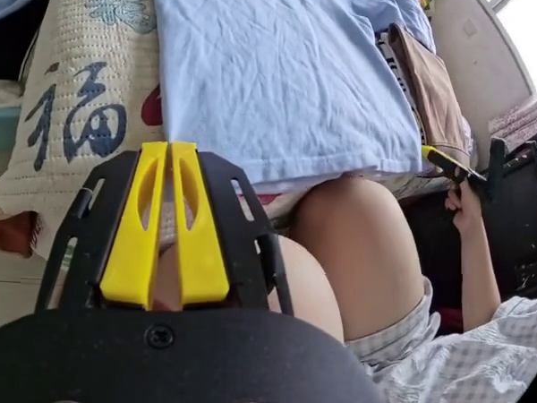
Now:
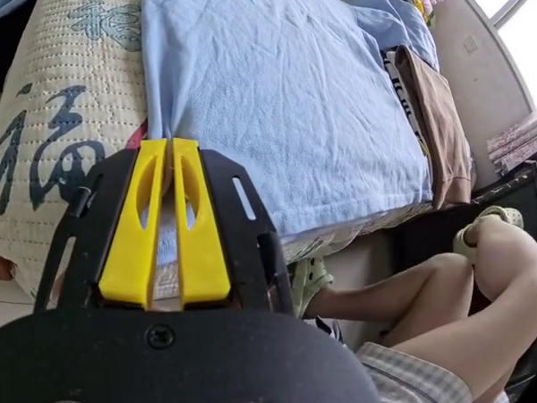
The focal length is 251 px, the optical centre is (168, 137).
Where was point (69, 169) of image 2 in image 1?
[97, 127]
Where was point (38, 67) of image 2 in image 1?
[63, 49]
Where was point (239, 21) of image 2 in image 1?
[236, 7]
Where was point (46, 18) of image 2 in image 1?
[64, 8]
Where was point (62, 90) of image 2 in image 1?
[86, 65]
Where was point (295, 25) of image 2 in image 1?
[290, 7]
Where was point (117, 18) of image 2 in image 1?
[128, 6]
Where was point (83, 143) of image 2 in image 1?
[108, 107]
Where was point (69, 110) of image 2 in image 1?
[94, 81]
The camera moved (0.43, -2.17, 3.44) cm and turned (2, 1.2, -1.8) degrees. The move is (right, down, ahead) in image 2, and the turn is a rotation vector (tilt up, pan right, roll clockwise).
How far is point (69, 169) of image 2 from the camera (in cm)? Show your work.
Match in image 1: (97, 127)
Lens distortion: too large to triangulate
Depth ≈ 14.7 cm
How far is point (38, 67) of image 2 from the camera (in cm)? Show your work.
Match in image 1: (63, 49)
Lens distortion: too large to triangulate
Depth ≈ 18.5 cm
